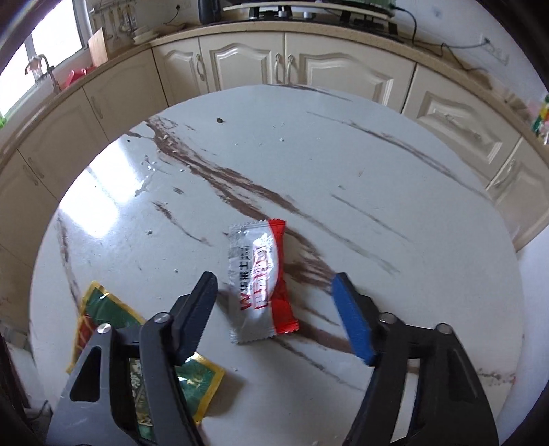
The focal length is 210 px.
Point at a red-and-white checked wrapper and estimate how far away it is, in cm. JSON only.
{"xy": [260, 312], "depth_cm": 11.1}
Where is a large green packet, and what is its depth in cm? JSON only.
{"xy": [199, 375], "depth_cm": 9.0}
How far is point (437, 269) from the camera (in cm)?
12.3
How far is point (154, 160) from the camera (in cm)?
19.5
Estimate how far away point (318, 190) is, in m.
0.164
